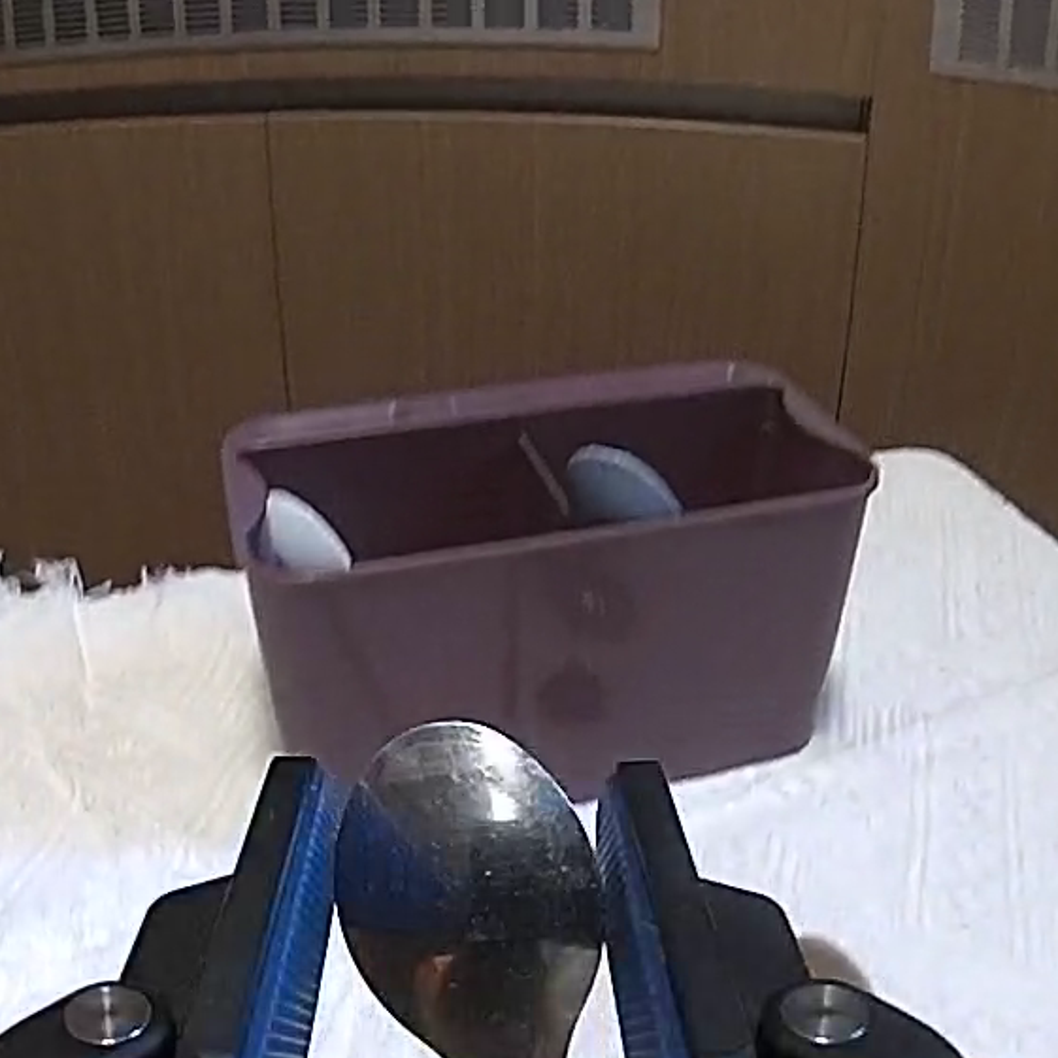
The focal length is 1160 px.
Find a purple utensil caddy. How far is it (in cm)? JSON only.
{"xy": [681, 645], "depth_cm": 34.1}
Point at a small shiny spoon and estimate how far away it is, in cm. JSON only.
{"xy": [461, 866], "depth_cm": 11.7}
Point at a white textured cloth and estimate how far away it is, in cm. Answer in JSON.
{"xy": [1047, 832], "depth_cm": 34.2}
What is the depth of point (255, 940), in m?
0.089
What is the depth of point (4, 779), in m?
0.370
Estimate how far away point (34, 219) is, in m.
0.908
